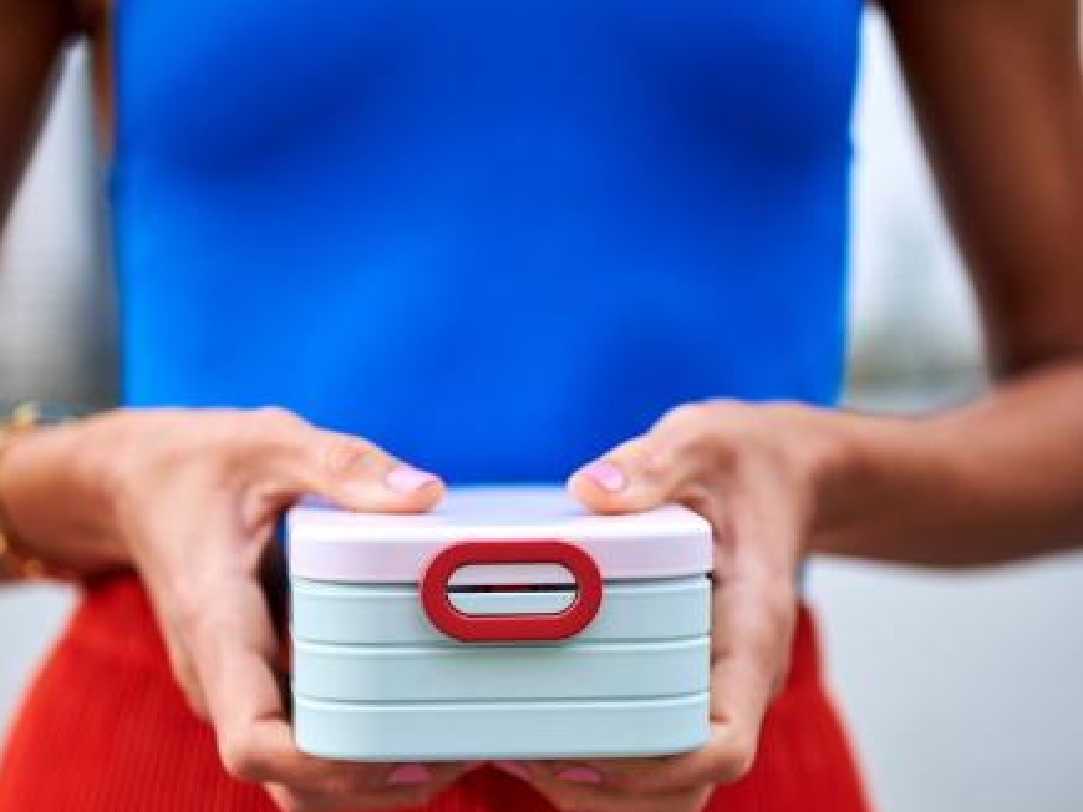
<question>dist the pink box lid at pixel (496, 521) to the red oval clasp at pixel (511, 621) (centimetres)? Use a full sentence.</question>
<answer>Going straight from the pink box lid at pixel (496, 521) to the red oval clasp at pixel (511, 621) covers 3.0 cm.</answer>
<question>Need depth of the pink box lid from the camera. Use centimetres. Use a full sentence.</question>
<answer>Relative to the camera, the pink box lid sits at a depth of 62.6 cm.</answer>
<question>What distance separates the bento lunch box at pixel (501, 631) from the camera (centimetres)? Use a full sentence.</question>
<answer>In camera coordinates, the bento lunch box at pixel (501, 631) has a depth of 61.6 cm.</answer>
<question>Work out which of the surface at (514, 312) and the red oval clasp is closer to the camera. Use a full sentence.</question>
<answer>When the surface at (514, 312) and the red oval clasp are compared by distance to the camera, the closer is the red oval clasp.</answer>
